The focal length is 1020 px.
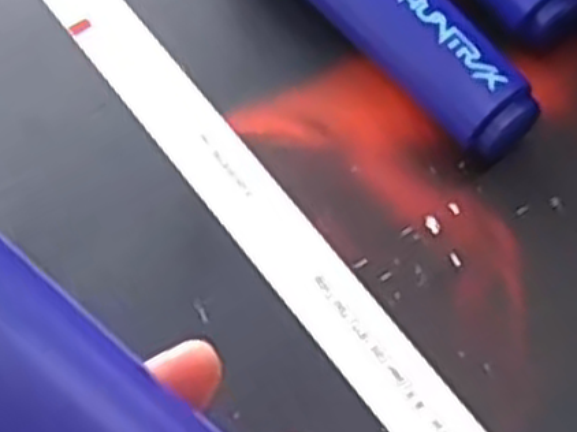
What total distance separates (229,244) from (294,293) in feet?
0.093

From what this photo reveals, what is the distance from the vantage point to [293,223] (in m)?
0.348

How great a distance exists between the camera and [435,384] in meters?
0.324

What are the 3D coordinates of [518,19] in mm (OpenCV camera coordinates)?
(83, -71, 362)

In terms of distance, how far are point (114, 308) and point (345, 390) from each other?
0.262 feet

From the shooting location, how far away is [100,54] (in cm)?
37.6

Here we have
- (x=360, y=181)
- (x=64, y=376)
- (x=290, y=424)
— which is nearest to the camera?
(x=64, y=376)

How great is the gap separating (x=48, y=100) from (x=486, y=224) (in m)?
0.162

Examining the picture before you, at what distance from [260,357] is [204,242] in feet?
0.145

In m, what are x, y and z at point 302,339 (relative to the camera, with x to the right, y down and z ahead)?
(0.005, 0.040, 0.333)

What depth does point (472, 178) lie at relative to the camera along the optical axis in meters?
0.355

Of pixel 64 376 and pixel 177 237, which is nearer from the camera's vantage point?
pixel 64 376

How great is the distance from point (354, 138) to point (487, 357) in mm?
91

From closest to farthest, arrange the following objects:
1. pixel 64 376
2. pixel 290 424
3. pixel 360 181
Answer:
pixel 64 376
pixel 290 424
pixel 360 181

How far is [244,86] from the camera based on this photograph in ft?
1.219

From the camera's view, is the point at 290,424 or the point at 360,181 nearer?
the point at 290,424

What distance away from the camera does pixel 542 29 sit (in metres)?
0.361

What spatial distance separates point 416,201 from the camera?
0.352 meters

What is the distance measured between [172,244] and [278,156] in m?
0.048

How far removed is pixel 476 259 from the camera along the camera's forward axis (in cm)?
34.5

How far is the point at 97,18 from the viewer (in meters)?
0.382

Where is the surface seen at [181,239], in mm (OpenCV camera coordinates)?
(-36, 8, 348)
